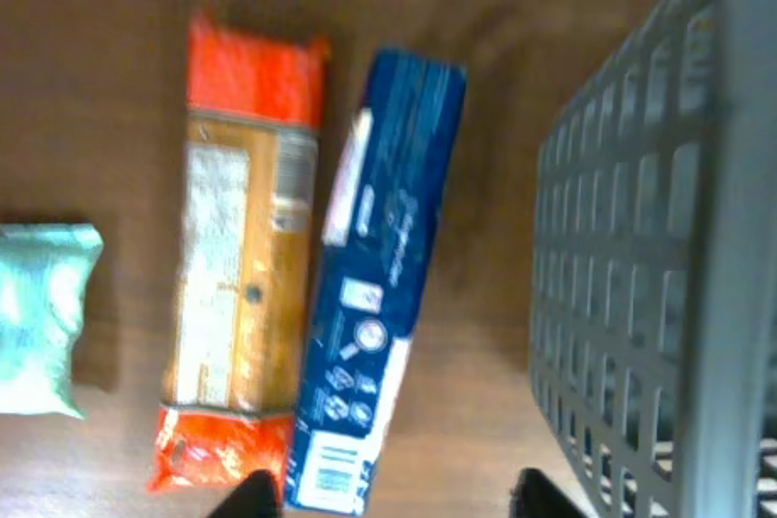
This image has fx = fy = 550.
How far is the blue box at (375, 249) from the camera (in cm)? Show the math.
Actual span: about 26.1 cm
Edges: (317, 508), (418, 58)
Span in the image = sqrt((418 - 317)^2 + (508 - 58)^2) = 461 px
Distance from the camera = focal length * actual span / span in the image = 550 * 26.1 / 461 = 31.1 cm
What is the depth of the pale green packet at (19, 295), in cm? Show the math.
Actual span: about 11.8 cm
Edges: (15, 413), (22, 225)
Span in the image = sqrt((22 - 15)^2 + (413 - 225)^2) = 188 px
Distance from the camera = focal length * actual span / span in the image = 550 * 11.8 / 188 = 34.5 cm
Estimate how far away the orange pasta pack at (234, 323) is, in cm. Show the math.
Actual span: about 27.6 cm
Edges: (221, 484), (260, 37)
Span in the image = sqrt((260 - 221)^2 + (484 - 37)^2) = 449 px
Distance from the camera = focal length * actual span / span in the image = 550 * 27.6 / 449 = 33.8 cm
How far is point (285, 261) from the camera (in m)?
0.35
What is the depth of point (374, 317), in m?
0.32
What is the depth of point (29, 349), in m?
0.33
